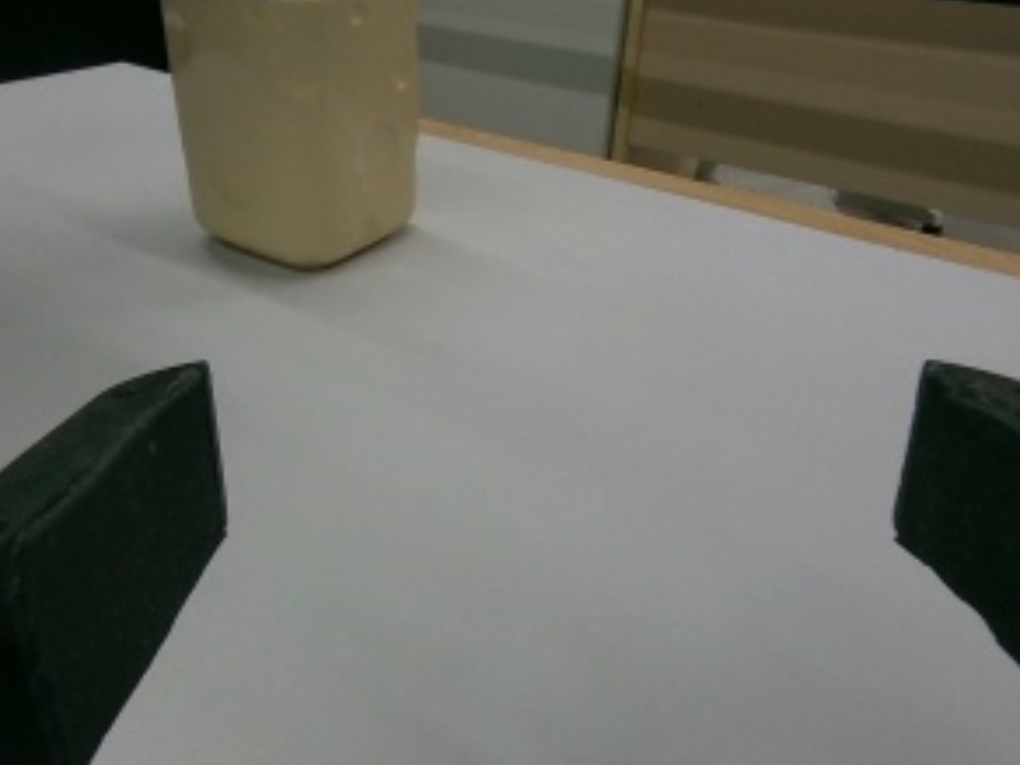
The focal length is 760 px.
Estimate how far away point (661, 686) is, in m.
0.16
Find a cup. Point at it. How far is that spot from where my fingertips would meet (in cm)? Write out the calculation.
Where the fingertips would meet: at (554, 389), depth: about 11.2 cm
Cup: at (291, 57), depth: about 27.3 cm
Ahead = object depth - fingertip depth = 27.3 - 11.2 = 16.1 cm
Right of the fingertips: about -8.2 cm
Down from the fingertips: about -11.0 cm
Straight-line distance = sqrt(ahead^2 + right^2 + down^2) = sqrt(16.1^2 + (-8.2)^2 + (-11.0)^2) = 21.2 cm
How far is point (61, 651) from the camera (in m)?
0.06
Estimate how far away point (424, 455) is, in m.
0.23
